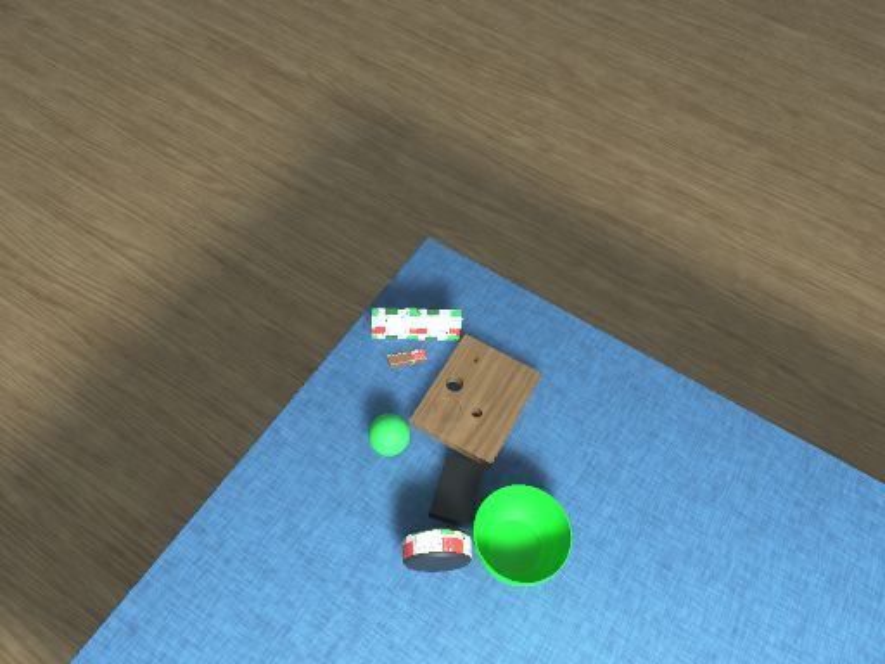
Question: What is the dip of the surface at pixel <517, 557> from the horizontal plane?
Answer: 0°

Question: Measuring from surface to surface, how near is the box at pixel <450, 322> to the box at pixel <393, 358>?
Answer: 2.2 centimeters

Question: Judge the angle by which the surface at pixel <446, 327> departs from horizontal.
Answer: 89°

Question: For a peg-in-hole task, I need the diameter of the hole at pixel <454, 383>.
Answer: 2.6 centimeters

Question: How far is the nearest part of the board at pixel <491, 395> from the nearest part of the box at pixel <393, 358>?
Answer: 3.1 centimeters

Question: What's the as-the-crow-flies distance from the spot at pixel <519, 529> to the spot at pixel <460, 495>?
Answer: 9.0 centimeters

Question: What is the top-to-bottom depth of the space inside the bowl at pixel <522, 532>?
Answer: 6.1 centimeters

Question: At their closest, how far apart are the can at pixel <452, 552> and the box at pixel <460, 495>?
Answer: 2.2 centimeters

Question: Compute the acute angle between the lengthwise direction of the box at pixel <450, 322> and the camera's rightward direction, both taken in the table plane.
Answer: 2°

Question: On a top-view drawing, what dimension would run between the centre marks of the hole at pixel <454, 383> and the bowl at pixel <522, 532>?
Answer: 24.0 centimeters

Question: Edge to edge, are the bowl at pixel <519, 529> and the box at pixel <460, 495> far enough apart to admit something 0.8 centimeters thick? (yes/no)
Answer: Yes

